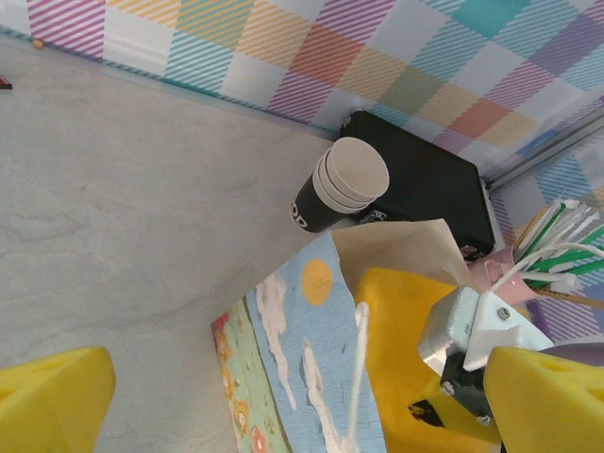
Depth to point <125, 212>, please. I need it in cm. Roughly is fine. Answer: Approximately 45 centimetres
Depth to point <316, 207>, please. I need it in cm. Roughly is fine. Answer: Approximately 50 centimetres
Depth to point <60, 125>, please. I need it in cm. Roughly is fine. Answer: Approximately 46 centimetres
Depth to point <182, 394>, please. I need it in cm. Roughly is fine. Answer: Approximately 39 centimetres
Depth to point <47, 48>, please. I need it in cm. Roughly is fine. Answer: Approximately 51 centimetres
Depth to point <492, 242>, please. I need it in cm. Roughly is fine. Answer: Approximately 65 centimetres
